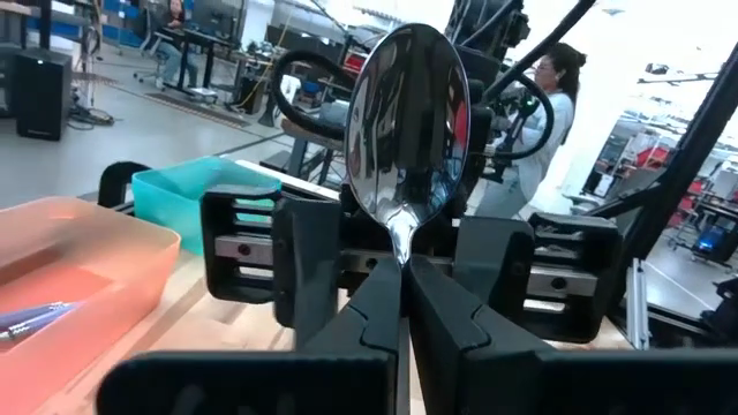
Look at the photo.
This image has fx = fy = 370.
| true distance the spot at (546, 259) to the spot at (93, 302) | 27.4cm |
| farthest of the spot at (85, 153) and the spot at (240, 108) | The spot at (240, 108) |
| distance camera to the spot at (487, 73) | 21.8cm |
